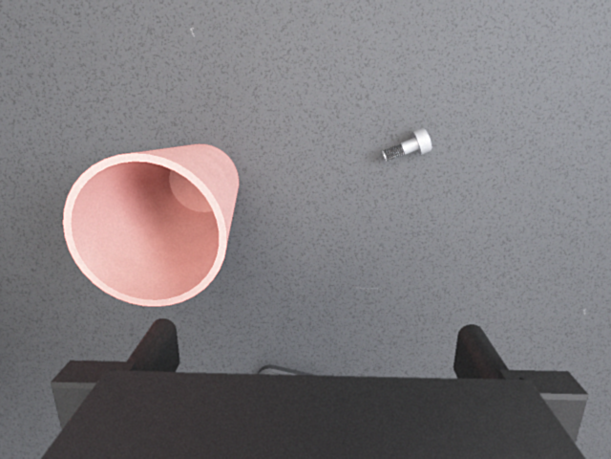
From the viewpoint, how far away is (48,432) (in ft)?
1.13

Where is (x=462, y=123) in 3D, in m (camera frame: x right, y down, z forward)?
(0.100, -0.067, 0.268)

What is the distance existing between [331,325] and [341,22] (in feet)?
0.67

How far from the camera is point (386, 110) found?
265mm

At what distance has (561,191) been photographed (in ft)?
0.93

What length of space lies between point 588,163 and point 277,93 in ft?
0.68

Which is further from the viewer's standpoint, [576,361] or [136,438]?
[576,361]

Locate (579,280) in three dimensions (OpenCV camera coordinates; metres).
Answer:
(0.197, 0.037, 0.304)

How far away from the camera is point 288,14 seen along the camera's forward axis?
0.25 meters

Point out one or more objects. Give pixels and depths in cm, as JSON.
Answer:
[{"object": "cup", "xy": [153, 222], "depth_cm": 24.1}, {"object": "bolt", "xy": [410, 145], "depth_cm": 26.1}]

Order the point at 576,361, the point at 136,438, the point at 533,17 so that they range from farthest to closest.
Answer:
1. the point at 576,361
2. the point at 533,17
3. the point at 136,438

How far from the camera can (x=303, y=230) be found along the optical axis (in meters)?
0.29

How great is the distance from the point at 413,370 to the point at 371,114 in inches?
7.73

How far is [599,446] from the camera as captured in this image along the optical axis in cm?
35.3

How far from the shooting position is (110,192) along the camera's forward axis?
0.659 feet

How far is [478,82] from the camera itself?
26.1 centimetres

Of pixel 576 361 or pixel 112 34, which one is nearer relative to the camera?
pixel 112 34

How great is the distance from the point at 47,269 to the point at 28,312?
1.56 inches
